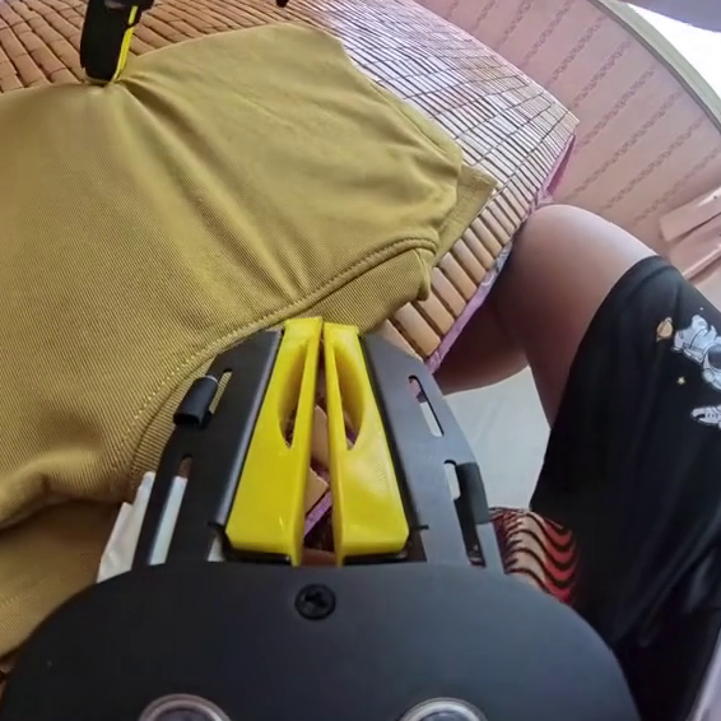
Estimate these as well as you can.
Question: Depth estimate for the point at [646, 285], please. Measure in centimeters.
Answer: approx. 29.4 cm

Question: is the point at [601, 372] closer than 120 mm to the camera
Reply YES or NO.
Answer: NO

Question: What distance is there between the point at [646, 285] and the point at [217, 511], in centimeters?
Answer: approx. 40.4 cm

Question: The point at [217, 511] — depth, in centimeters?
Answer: approx. 6.5 cm

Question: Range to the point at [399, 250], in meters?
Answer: approx. 0.247 m

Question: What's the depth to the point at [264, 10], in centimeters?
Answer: approx. 42.3 cm

